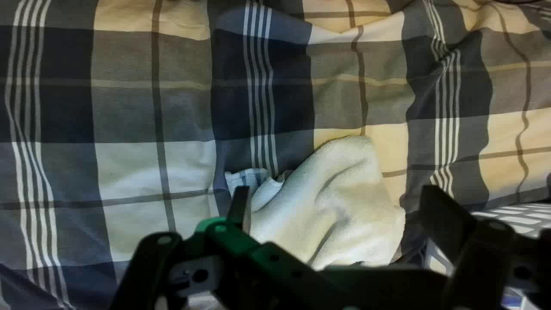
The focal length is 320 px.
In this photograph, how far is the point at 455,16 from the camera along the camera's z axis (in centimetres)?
53.3

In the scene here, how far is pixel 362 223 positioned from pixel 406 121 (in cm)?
17.9

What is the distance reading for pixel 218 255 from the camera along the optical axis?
0.11 metres

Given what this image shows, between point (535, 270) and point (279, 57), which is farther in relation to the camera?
point (279, 57)

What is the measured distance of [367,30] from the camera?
47.8 cm

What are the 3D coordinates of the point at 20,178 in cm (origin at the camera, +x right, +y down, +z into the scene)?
(-31.7, 2.6, 39.0)

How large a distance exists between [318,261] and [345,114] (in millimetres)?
212

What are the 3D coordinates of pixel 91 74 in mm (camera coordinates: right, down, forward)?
(-236, -104, 399)

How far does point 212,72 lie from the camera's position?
432 mm

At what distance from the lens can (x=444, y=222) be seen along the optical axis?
13.6cm

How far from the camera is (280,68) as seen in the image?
456 mm

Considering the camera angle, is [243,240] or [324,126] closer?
[243,240]

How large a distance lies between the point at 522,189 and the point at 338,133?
0.36 metres

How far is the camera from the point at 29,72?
1.264 feet

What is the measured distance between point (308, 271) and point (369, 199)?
36.3cm

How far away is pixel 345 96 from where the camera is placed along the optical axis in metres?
0.46

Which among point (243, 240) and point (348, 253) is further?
point (348, 253)

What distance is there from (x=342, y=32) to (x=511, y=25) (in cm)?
33.4

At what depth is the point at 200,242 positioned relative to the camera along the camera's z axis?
0.370 ft

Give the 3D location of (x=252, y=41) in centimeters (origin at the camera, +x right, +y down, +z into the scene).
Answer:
(-3.7, -16.9, 46.0)

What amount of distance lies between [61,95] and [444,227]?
0.44m
